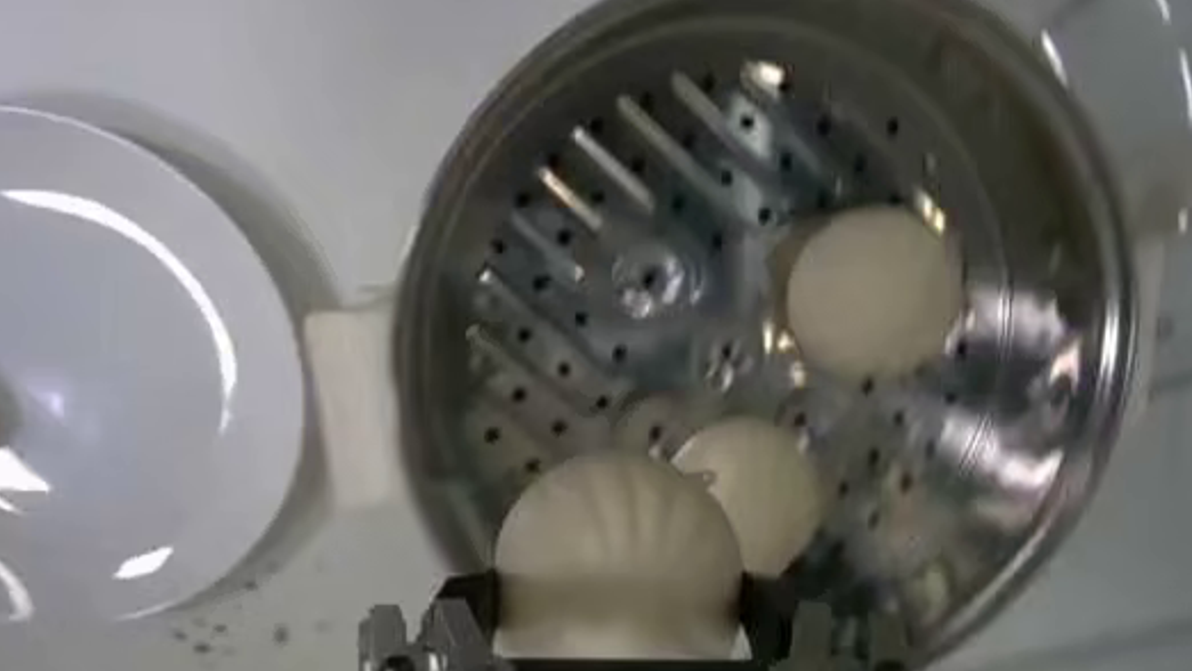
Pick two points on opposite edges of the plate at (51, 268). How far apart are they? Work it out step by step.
Actual size ~ 32.1 cm
Edges: (74, 122), (74, 619)
Size in the image = 619 - 122 = 497 px
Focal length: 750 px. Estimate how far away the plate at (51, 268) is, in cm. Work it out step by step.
Distance = focal length * actual size / size in the image = 750 * 32.1 / 497 = 48.4 cm
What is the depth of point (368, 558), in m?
0.521
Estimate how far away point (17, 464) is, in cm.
47.9
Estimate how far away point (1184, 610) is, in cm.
59.9
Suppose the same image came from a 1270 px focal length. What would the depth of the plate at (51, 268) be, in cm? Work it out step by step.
Distance = focal length * actual size / size in the image = 1270 * 32.1 / 497 = 82.0 cm
